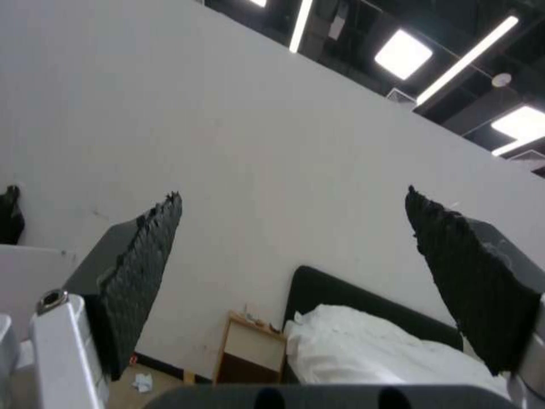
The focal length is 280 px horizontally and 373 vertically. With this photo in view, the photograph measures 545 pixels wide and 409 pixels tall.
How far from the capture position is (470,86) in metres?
4.48

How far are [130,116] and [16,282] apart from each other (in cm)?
102.7

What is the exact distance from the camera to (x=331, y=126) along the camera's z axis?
2.21 m

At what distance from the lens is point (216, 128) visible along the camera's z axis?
81.15 inches

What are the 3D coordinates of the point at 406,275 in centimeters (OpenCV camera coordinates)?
(103.6, 41.3, 216.9)

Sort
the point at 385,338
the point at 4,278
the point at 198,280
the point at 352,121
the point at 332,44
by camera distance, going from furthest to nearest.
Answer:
the point at 332,44 > the point at 352,121 > the point at 198,280 > the point at 385,338 > the point at 4,278

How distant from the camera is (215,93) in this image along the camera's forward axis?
207.9 cm

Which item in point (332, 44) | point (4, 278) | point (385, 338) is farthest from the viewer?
point (332, 44)

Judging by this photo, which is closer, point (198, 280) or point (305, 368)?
point (305, 368)

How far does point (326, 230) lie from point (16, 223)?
81.15 inches

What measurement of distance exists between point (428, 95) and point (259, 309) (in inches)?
154.14

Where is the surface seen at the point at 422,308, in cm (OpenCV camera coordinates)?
(115.4, 60.4, 215.3)

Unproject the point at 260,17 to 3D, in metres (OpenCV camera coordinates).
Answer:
(-0.227, -2.274, 4.465)

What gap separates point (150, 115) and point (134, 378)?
1308mm

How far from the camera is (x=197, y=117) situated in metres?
2.04

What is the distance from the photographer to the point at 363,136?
224.6cm

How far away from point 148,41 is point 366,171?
5.972ft

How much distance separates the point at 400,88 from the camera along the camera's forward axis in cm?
476.1

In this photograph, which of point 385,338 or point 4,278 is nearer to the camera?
point 4,278

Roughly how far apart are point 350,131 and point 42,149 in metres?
2.22

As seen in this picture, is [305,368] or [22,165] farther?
[22,165]

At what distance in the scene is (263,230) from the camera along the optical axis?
6.715ft

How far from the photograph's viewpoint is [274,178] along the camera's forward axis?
2.10 metres
